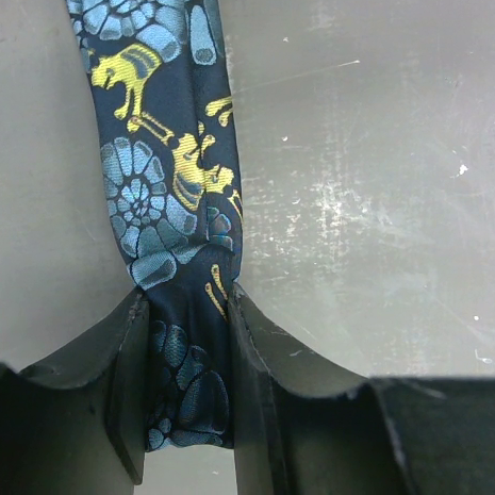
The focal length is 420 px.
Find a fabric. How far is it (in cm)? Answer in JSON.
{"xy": [149, 37], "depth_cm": 12.8}
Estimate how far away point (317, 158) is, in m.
0.145
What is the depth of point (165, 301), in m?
0.132
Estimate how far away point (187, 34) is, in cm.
12.9
